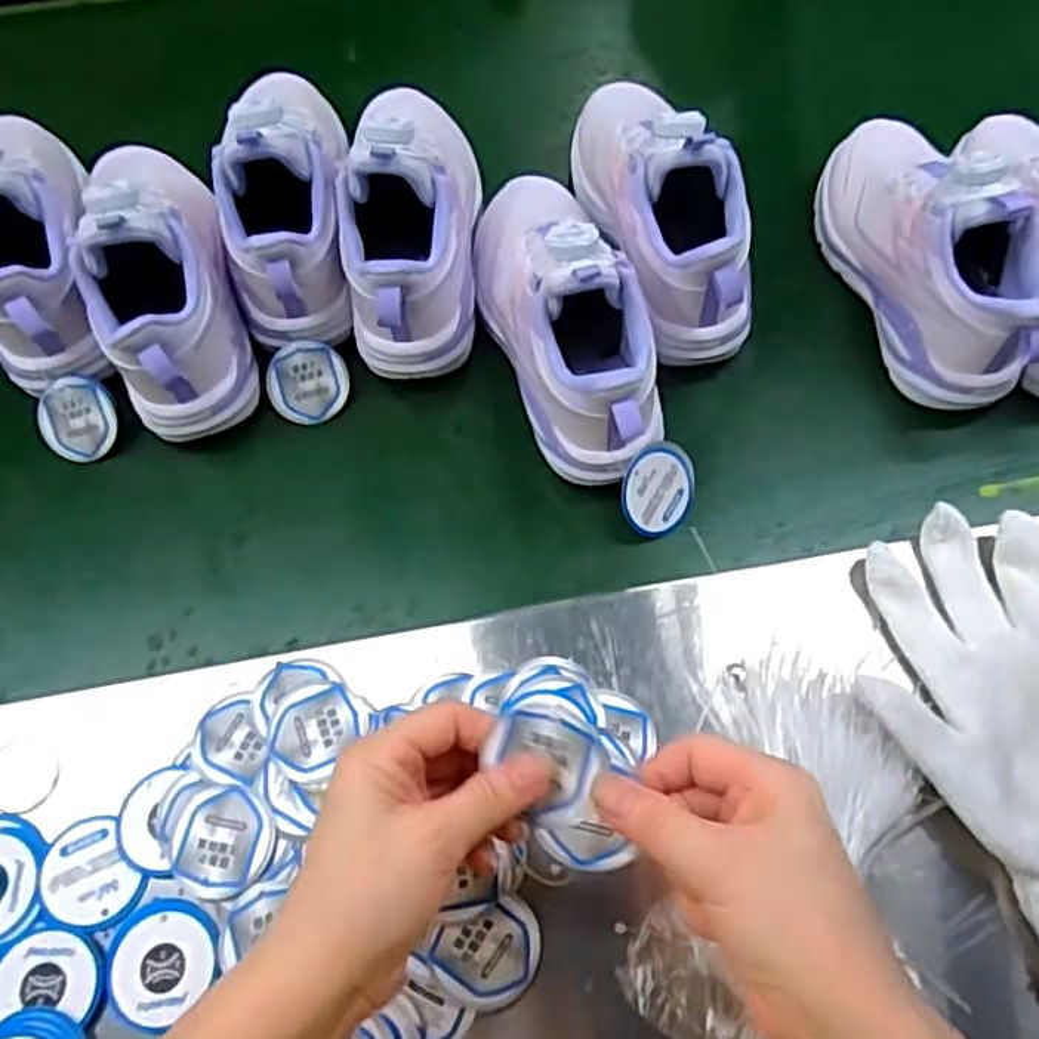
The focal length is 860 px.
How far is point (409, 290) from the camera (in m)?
0.492
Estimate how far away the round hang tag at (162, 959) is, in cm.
37.9
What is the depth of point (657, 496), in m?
0.486
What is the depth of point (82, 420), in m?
0.509
